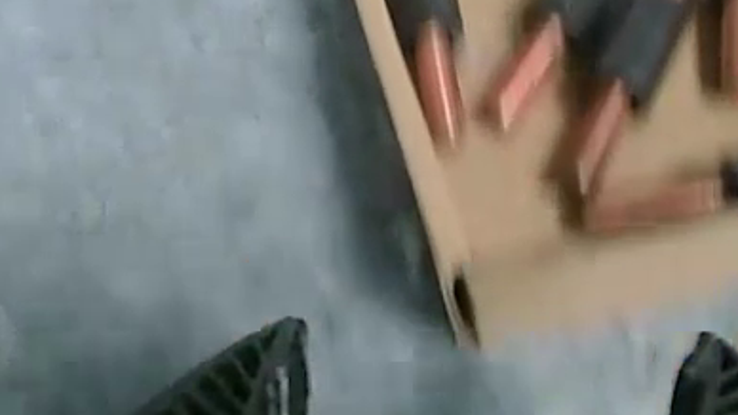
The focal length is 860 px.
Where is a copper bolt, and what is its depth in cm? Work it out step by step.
Pixel: (518, 82)
Opposite edges: (489, 121), (560, 29)
Size in the image = sqrt((560 - 489)**2 + (121 - 29)**2) = 116 px
Real size ~ 3.0 cm
Depth = focal length * real size / size in the image = 860 * 3.0 / 116 = 22.2 cm
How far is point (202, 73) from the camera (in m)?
0.241
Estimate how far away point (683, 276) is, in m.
0.169
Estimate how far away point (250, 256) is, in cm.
20.5
